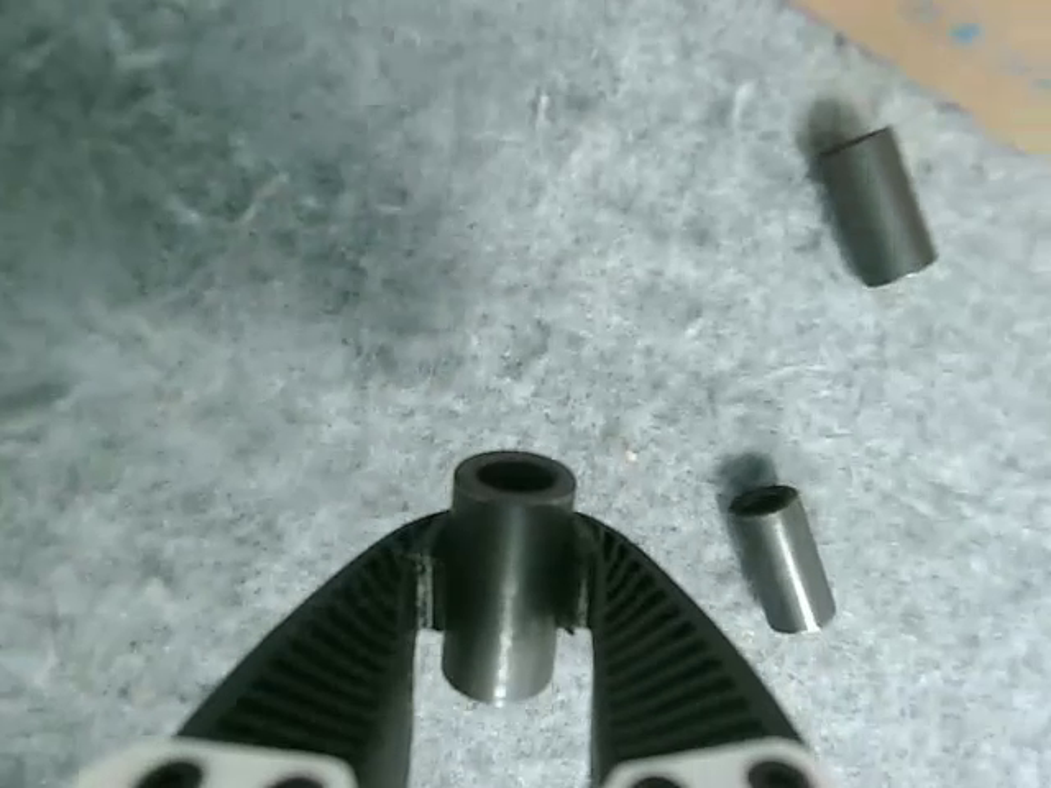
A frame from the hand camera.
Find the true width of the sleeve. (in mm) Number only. 24
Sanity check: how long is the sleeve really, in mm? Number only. 40
